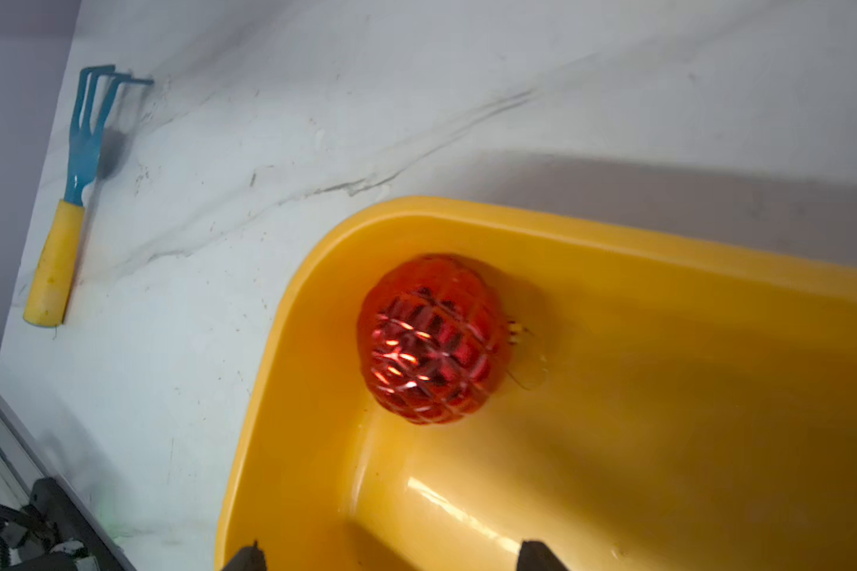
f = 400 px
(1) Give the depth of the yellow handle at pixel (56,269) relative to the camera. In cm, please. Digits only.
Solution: 32.5
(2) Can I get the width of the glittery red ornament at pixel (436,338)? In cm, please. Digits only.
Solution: 5.5
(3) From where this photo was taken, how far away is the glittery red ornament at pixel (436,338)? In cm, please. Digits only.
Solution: 13.3
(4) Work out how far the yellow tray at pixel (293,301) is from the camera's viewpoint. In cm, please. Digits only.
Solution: 13.5
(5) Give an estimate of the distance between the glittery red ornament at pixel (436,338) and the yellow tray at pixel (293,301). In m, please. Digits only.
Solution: 0.050
